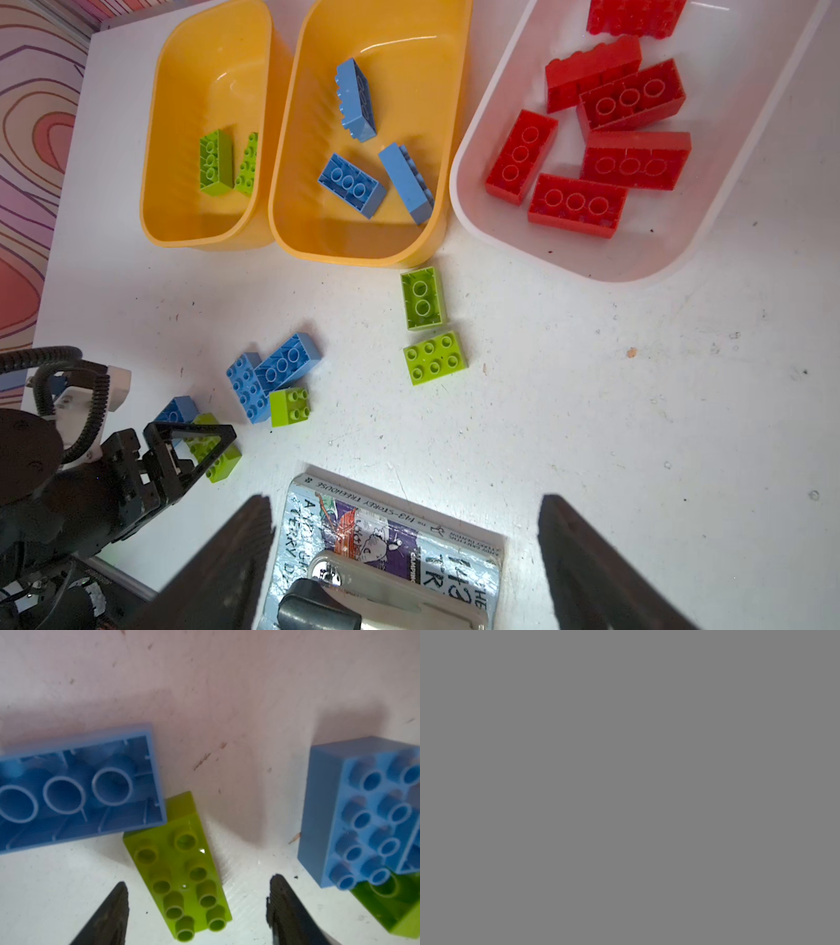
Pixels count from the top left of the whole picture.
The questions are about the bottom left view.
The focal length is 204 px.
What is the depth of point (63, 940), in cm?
12.2
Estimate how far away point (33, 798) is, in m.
0.07
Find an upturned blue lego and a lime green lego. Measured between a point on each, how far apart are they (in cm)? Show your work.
Upturned blue lego: pixel (53, 790), depth ≈ 6.7 cm
Lime green lego: pixel (181, 871), depth ≈ 8.7 cm
Gap in the image plane ≈ 5.4 cm
Depth gap = 8.7 − 6.7 = 2.0 cm
Distance = √(gap in the image plane² + depth gap²) = √(5.4² + 2.0²) = 5.8 cm
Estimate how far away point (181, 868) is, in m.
0.09
